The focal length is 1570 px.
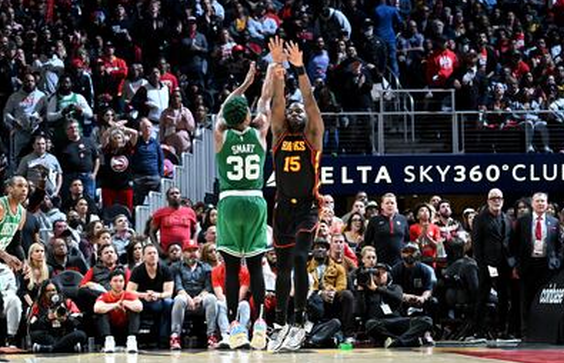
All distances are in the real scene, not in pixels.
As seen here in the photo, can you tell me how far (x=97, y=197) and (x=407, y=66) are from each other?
25.5 feet

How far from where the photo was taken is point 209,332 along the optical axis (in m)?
18.3

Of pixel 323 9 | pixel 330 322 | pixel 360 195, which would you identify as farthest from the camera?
pixel 323 9

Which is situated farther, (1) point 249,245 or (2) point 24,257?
(2) point 24,257

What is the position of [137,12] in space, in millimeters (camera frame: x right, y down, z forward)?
(-2549, -2990, 27700)

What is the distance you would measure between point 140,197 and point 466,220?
472cm

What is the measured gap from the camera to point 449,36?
2929 centimetres

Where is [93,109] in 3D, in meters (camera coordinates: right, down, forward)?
(-2.94, -1.13, 24.50)

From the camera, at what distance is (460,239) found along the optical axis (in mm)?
20051

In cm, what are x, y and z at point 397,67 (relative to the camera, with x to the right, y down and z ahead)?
(208, -204, 2815)

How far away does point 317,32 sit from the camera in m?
28.1

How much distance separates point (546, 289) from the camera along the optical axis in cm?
1810

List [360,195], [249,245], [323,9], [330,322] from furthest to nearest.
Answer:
1. [323,9]
2. [360,195]
3. [330,322]
4. [249,245]

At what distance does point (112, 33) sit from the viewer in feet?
88.2

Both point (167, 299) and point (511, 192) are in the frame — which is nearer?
point (167, 299)

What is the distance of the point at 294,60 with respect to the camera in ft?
46.7

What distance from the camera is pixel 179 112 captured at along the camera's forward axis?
78.3 feet

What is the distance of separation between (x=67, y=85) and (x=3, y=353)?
690 cm

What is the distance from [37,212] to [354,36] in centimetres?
1028

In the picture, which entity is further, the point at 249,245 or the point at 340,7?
the point at 340,7

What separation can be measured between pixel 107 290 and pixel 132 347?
4.23 feet

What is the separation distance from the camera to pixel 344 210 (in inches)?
1026

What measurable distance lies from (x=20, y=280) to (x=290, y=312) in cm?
317
